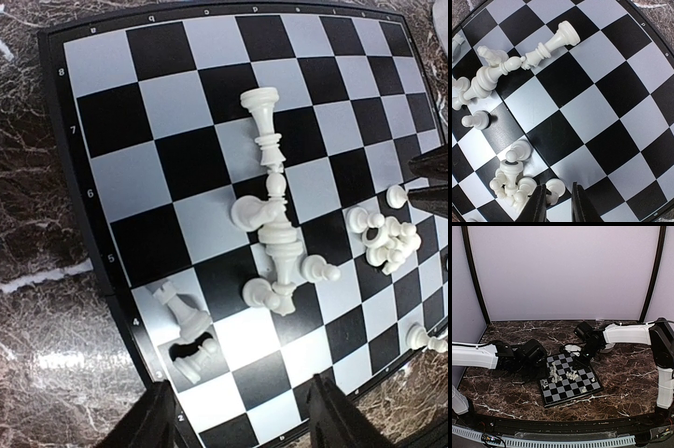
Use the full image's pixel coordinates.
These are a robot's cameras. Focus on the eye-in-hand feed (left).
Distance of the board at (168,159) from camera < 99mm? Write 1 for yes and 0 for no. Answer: 0
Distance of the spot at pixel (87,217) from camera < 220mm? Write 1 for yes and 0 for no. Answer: 1
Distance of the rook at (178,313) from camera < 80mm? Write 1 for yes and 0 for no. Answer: 0
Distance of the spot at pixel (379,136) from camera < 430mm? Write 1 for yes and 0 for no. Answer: 1
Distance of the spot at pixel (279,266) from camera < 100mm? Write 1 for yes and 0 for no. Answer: 0
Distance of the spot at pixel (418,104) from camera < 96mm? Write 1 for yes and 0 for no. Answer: 0
